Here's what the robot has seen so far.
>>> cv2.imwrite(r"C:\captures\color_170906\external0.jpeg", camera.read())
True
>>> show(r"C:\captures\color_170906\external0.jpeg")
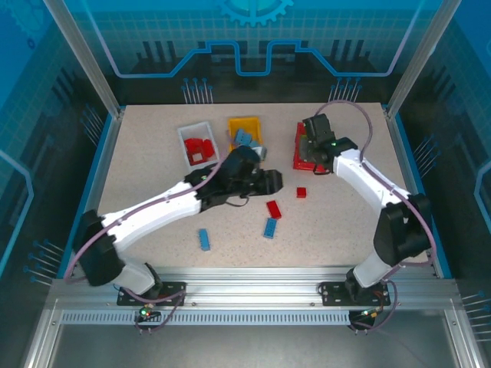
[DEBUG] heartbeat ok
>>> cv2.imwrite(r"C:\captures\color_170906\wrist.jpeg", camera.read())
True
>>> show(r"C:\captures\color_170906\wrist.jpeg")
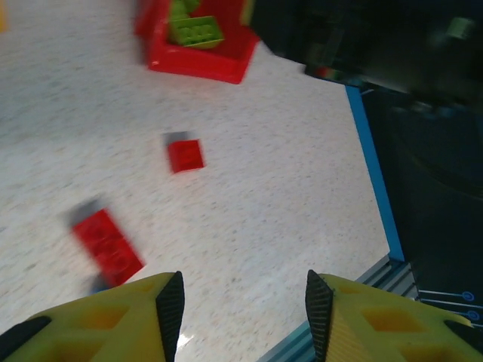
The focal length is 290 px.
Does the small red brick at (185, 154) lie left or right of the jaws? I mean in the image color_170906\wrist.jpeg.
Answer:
left
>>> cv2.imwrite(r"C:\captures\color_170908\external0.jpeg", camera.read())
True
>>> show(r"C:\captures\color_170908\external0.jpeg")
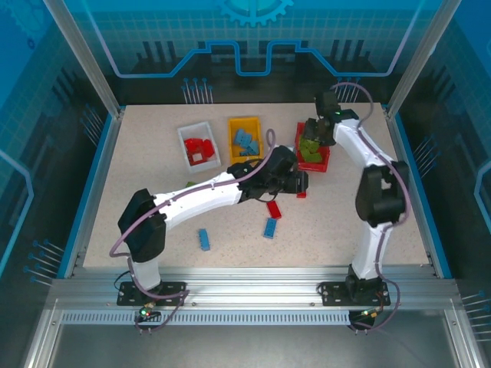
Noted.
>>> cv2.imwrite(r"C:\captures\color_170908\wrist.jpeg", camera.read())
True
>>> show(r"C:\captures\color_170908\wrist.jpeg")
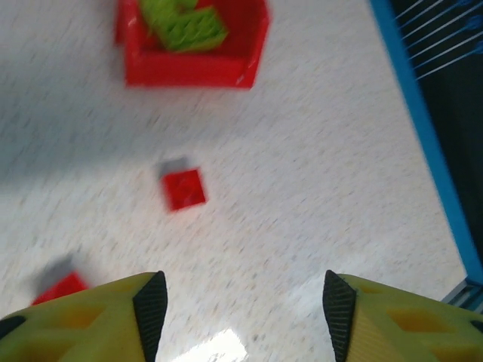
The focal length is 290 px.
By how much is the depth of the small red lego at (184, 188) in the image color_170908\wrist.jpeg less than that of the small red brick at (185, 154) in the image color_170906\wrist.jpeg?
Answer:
2.5 inches
